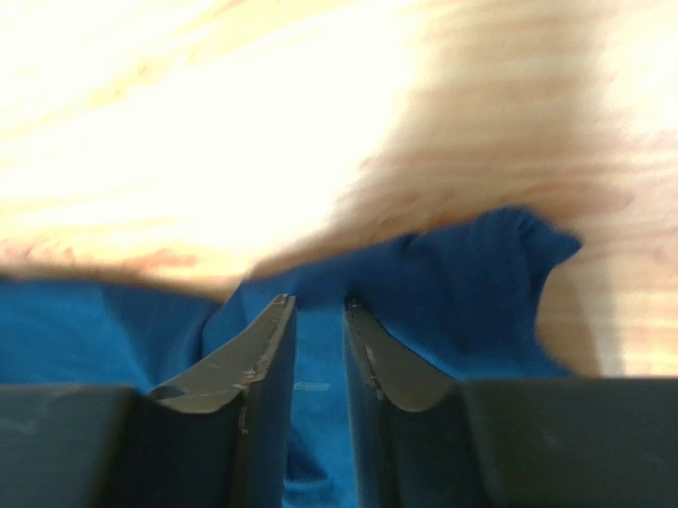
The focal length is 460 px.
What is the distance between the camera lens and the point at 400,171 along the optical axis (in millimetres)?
136

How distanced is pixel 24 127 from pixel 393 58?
0.552 feet

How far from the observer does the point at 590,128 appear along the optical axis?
0.111 m

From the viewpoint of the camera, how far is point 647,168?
0.366 feet

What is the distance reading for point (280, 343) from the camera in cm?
10.3

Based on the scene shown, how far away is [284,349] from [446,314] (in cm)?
6.0

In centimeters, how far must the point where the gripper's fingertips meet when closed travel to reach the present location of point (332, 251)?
2.4

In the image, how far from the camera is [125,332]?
0.224 metres

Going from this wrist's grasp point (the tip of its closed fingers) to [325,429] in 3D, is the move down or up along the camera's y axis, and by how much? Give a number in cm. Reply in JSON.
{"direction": "down", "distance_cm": 6.5}

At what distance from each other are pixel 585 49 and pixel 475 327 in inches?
3.28

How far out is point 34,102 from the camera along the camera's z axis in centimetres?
17.9

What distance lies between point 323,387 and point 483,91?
13.3cm

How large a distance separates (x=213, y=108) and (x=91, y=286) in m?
0.143

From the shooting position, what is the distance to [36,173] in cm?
20.6

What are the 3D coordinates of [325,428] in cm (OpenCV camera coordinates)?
(-0.7, 8.1, 21.0)

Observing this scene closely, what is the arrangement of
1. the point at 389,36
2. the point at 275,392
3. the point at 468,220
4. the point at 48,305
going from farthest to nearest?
the point at 48,305, the point at 468,220, the point at 389,36, the point at 275,392

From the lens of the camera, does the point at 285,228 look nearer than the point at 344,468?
Yes

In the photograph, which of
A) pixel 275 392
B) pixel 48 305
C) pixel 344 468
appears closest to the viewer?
pixel 275 392

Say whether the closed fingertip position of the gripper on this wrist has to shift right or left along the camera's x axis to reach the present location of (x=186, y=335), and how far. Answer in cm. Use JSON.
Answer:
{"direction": "left", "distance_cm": 6.4}

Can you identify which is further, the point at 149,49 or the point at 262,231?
the point at 262,231

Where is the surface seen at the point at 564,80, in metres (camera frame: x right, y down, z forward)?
(0.052, -0.040, 0.107)

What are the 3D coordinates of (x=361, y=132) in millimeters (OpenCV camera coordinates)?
(6, -36, 134)

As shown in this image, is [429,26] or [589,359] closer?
[429,26]

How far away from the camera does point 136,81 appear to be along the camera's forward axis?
6.06 inches

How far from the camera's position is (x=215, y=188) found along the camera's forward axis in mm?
168

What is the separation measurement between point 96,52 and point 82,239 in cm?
10.4

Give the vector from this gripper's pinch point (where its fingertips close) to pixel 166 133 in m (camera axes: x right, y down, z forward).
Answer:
(-0.055, -0.060, 0.013)
